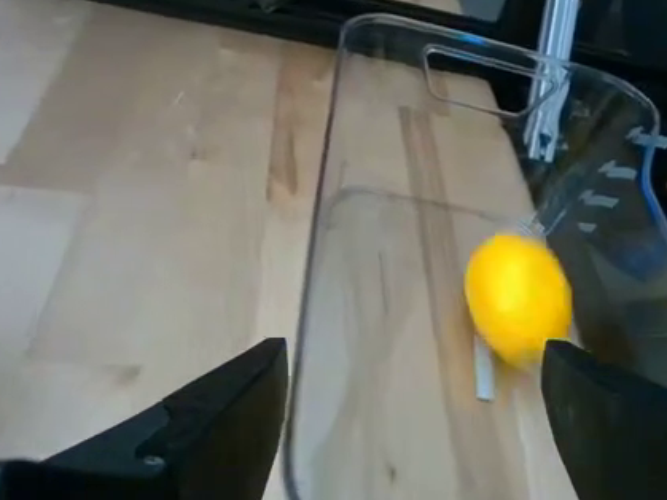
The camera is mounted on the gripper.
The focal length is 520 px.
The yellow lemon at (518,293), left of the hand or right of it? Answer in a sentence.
Measured against the claw, the yellow lemon at (518,293) lies right.

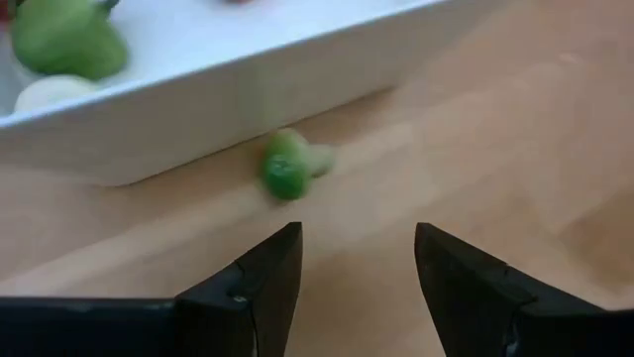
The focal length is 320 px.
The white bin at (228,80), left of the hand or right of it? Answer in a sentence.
Measured against the claw, the white bin at (228,80) lies left.

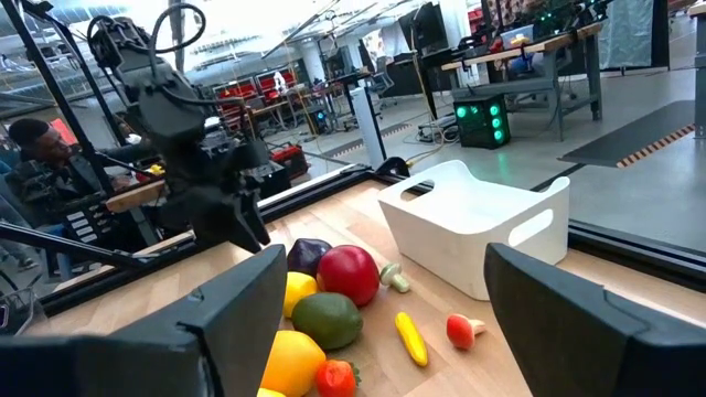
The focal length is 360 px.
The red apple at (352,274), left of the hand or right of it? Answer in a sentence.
Measured against the claw, the red apple at (352,274) lies left.

